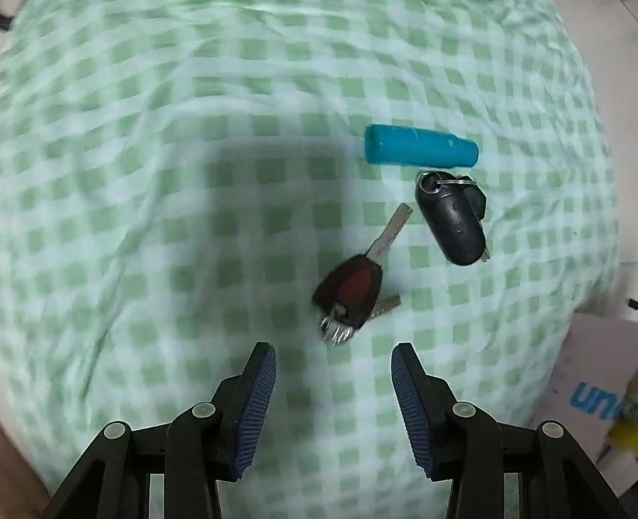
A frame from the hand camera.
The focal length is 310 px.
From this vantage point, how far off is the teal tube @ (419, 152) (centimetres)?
17.8 cm or so.
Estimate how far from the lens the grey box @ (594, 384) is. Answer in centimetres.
Roughly 16.2 cm from the viewpoint.
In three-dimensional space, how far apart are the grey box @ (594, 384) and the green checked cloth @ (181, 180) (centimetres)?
About 33.3 cm, straight-line.
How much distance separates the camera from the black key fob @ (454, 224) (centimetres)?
18.2 cm from the camera.
